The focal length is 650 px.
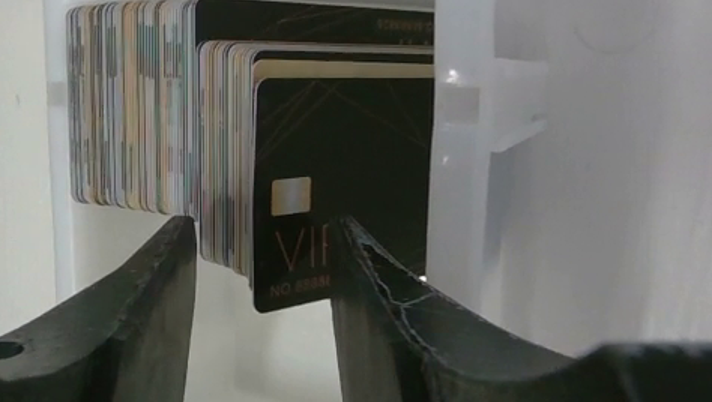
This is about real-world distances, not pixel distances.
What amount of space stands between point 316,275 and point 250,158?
0.032m

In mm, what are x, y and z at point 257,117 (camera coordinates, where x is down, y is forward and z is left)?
(-18, 135, 21)

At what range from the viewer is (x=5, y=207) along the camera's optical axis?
30.0 cm

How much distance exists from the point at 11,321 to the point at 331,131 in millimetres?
249

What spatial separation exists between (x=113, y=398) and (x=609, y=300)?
0.531ft

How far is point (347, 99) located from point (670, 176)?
0.310ft

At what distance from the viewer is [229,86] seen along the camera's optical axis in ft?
0.454

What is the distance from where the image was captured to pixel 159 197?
15.5 cm

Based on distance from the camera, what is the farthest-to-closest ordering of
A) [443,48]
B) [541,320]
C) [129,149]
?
[541,320] → [129,149] → [443,48]

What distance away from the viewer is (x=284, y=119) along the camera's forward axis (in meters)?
0.139

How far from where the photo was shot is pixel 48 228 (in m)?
0.290

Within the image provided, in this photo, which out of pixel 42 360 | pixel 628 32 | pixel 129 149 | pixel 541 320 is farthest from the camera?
pixel 541 320

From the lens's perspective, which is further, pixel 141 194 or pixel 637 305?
pixel 637 305

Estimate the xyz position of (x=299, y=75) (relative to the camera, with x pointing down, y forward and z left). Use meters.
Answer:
(-0.027, 0.140, 0.012)

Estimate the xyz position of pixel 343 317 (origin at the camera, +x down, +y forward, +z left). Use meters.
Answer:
(0.021, 0.122, 0.003)

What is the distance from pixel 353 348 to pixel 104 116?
9.7 cm

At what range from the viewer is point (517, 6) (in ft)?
0.631

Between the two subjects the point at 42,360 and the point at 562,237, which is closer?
the point at 42,360

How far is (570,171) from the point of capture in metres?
0.195

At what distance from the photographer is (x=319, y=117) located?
14.4 centimetres

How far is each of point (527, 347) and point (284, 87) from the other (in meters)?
0.079

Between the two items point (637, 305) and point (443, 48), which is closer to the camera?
point (443, 48)

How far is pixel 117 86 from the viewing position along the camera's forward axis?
158 mm
